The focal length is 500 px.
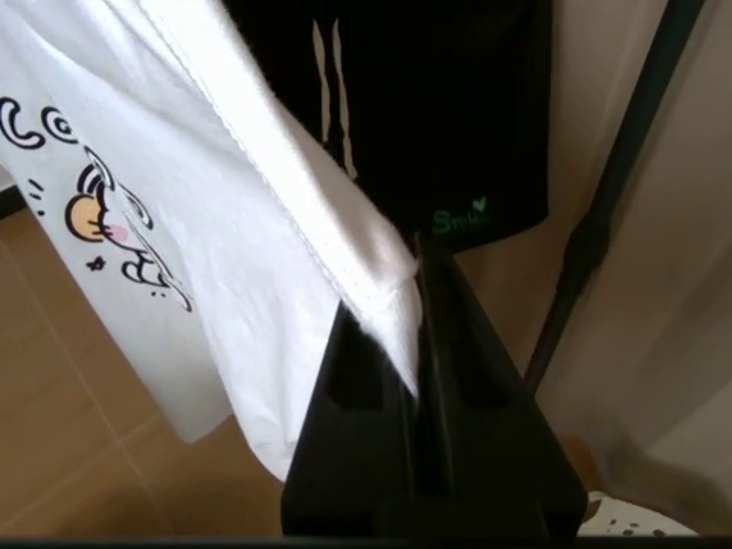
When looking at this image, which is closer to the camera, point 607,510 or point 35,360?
point 607,510

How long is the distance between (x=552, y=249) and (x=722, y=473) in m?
0.480

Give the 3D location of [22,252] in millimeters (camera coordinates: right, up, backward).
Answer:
(-1113, 71, -1567)

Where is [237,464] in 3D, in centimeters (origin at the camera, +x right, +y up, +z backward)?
(-29.6, -43.8, -112.2)

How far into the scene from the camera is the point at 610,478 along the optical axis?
1.087 metres

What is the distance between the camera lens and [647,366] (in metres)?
0.846

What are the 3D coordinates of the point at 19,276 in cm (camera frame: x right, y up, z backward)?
(-107.5, -0.7, -150.0)

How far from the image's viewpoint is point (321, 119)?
590 mm

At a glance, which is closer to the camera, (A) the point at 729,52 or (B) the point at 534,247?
(A) the point at 729,52

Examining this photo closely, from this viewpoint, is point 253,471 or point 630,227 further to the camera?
point 253,471

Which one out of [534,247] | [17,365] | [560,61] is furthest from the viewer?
[17,365]

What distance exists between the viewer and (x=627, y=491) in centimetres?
106.8

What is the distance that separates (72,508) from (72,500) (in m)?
0.018

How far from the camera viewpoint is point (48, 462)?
1.121 m

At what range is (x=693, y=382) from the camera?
781 millimetres

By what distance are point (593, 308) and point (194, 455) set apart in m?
0.922

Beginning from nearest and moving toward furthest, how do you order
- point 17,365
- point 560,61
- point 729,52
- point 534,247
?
point 729,52
point 560,61
point 534,247
point 17,365

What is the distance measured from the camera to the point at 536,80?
57.0cm

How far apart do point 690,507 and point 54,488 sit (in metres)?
1.343

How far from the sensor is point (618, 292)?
0.806 m

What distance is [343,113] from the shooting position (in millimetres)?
589

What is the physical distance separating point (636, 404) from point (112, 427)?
1164 mm

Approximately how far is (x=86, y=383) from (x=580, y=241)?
1266 mm
